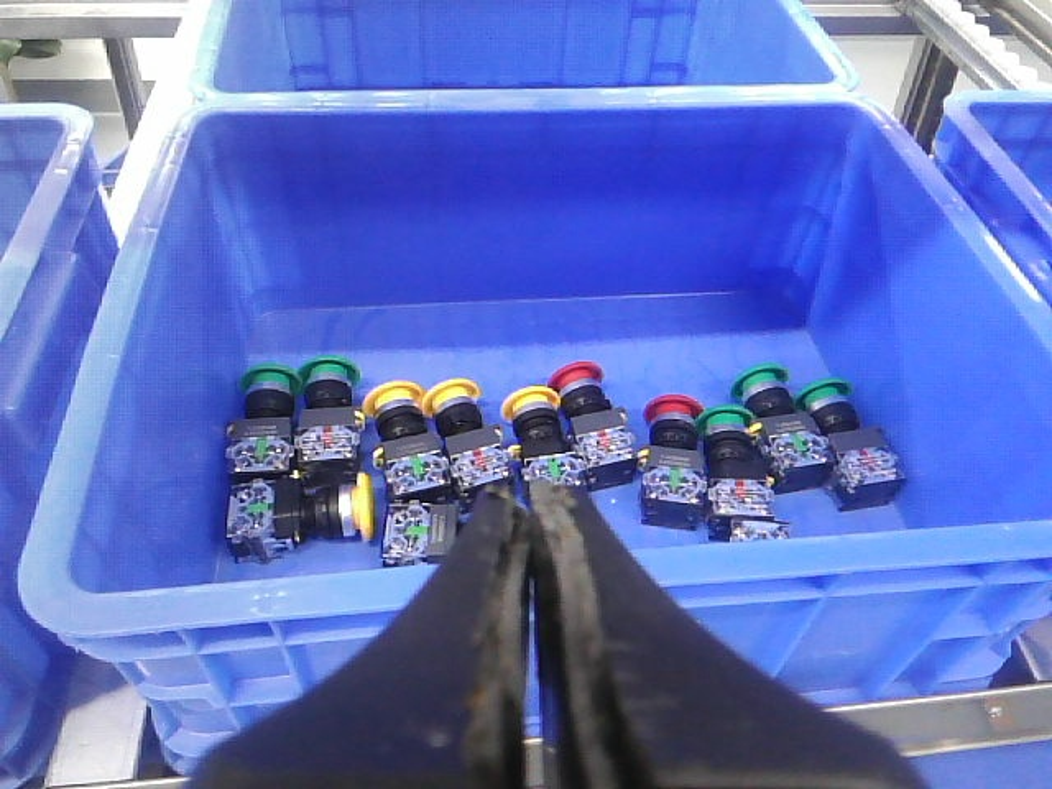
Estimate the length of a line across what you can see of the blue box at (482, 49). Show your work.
Real span ≈ 42.7 cm
Opposite edges: (199, 49), (837, 49)
Span in the image = 837 - 199 = 638 px
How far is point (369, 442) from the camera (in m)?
0.49
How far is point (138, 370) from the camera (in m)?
0.35
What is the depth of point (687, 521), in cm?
46.5
